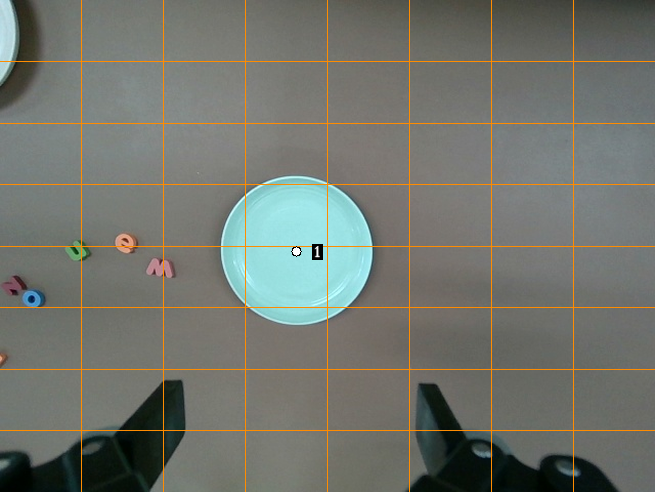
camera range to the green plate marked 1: 541 millimetres.
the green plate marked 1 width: 201 millimetres.
